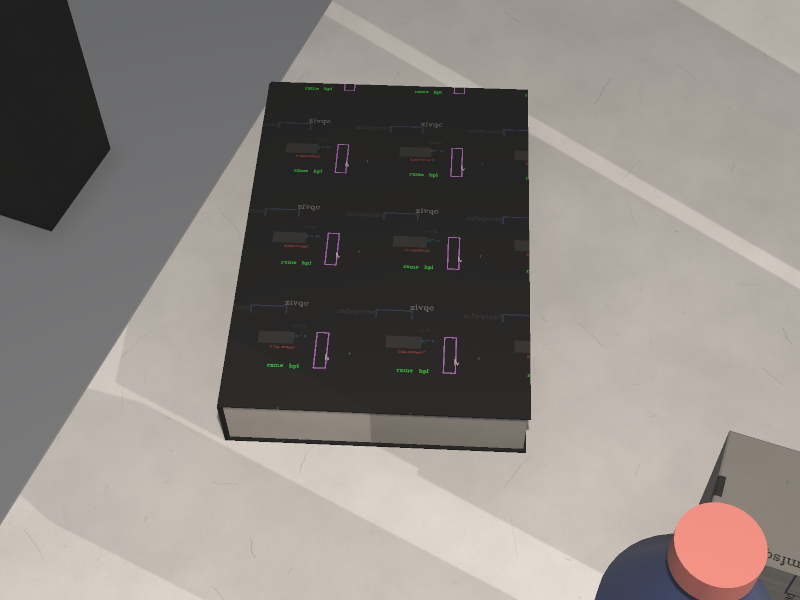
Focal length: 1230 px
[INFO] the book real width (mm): 160
